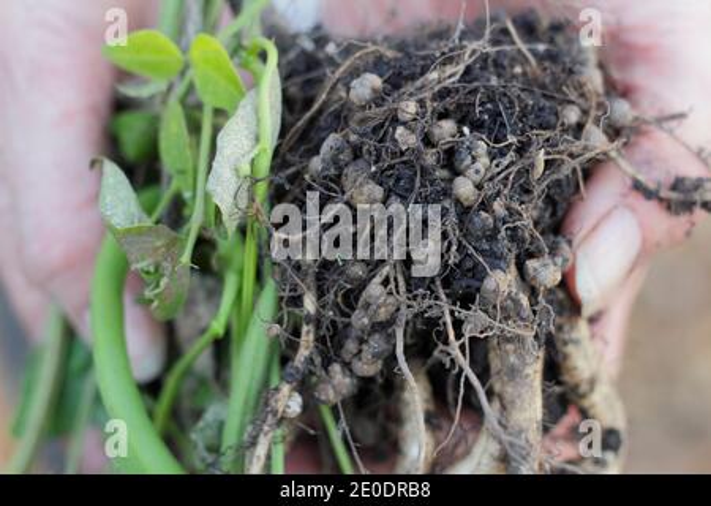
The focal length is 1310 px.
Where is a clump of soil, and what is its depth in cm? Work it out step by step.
Position in the image: (495, 241)
Opposite edges: (444, 29), (451, 468)
Size in the image = sqrt((451 - 444)^2 + (468 - 29)^2) = 439 px
Actual size: about 10.7 cm
Depth = focal length * actual size / size in the image = 1310 * 10.7 / 439 = 31.9 cm
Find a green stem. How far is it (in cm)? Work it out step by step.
Position in the image: (259, 174)
Opposite edges: (244, 323), (269, 41)
Size in the image = sqrt((269 - 244)^2 + (323 - 41)^2) = 283 px
Actual size: about 6.7 cm
Depth = focal length * actual size / size in the image = 1310 * 6.7 / 283 = 31.0 cm
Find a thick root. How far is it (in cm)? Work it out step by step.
Position in the image: (591, 392)
Opposite edges: (569, 318), (616, 472)
Size in the image = sqrt((616 - 569)^2 + (472 - 318)^2) = 161 px
Actual size: about 4.3 cm
Depth = focal length * actual size / size in the image = 1310 * 4.3 / 161 = 35.0 cm
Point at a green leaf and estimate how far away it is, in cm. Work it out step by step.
Position in the image: (144, 242)
Opposite edges: (100, 158), (179, 309)
Size in the image = sqrt((179 - 100)^2 + (309 - 158)^2) = 170 px
Actual size: about 4.2 cm
Depth = focal length * actual size / size in the image = 1310 * 4.2 / 170 = 32.4 cm
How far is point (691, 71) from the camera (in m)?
0.38
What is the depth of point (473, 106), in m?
0.32
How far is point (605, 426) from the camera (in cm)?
36.6
